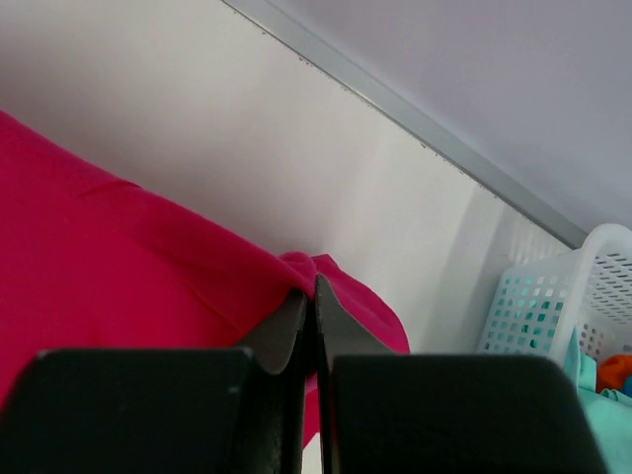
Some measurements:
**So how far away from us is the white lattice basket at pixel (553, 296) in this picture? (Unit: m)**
Approx. 0.289 metres

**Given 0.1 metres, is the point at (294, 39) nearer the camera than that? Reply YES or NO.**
NO

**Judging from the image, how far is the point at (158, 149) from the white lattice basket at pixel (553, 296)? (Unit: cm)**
Approx. 30.9 centimetres

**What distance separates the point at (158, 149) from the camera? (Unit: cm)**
Approx. 27.1 centimetres

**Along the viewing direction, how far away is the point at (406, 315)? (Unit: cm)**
Approx. 33.7 centimetres

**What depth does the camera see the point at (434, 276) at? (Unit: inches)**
Approx. 13.7 inches

